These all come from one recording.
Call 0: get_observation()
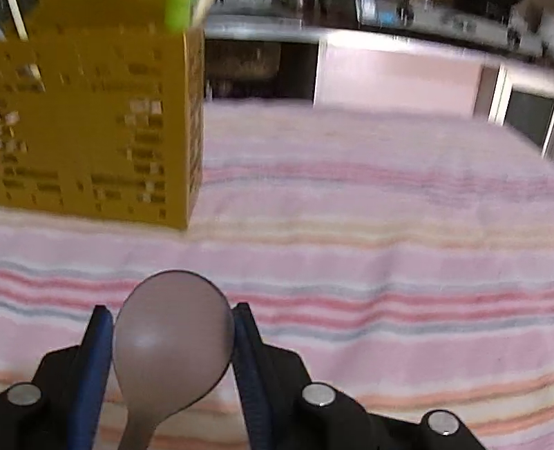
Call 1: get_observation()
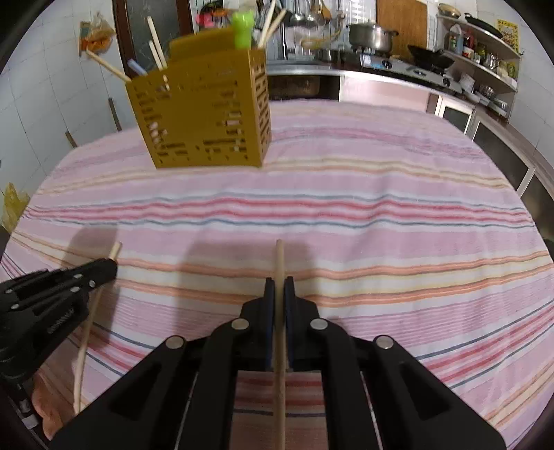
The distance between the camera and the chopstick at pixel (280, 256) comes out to 131mm.
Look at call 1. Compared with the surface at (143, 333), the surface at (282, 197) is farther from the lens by 71mm.
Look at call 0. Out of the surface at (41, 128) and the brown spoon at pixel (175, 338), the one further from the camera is the surface at (41, 128).
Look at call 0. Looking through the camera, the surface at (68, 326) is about 194mm away.
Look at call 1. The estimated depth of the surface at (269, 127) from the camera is 248mm.
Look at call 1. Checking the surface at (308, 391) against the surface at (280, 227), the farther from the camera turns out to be the surface at (280, 227).
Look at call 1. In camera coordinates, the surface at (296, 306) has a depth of 93mm.
